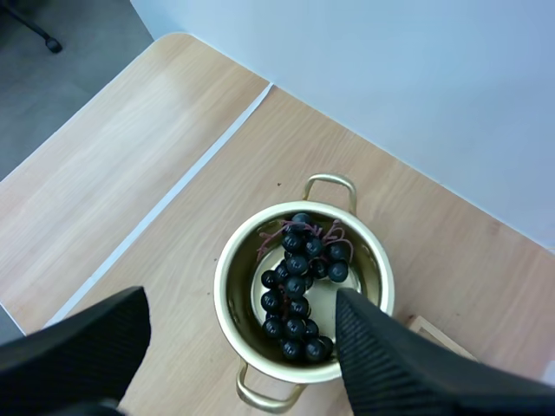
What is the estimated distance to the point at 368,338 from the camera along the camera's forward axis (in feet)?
0.276

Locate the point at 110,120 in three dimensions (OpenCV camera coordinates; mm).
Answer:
(-216, -116, 426)

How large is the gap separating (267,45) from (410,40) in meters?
0.169

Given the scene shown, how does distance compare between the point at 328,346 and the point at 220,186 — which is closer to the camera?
the point at 328,346

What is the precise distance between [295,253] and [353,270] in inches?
2.09

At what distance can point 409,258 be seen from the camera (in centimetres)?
32.8

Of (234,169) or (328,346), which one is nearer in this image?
(328,346)

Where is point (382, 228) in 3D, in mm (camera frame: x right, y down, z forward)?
(104, 17, 340)

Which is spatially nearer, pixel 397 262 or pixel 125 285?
pixel 397 262

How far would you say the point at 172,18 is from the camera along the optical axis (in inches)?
17.99

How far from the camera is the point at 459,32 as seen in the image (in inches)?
9.26

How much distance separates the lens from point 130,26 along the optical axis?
1.413 m

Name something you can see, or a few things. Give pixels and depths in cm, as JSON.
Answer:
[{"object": "pot", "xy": [277, 375], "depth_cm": 24.9}, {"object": "grapes", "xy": [299, 287], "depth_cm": 26.0}]

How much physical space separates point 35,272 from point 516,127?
20.10 inches

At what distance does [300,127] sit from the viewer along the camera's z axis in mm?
382

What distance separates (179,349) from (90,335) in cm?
28.8

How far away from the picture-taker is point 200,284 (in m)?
0.355

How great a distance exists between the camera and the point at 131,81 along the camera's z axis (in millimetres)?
436
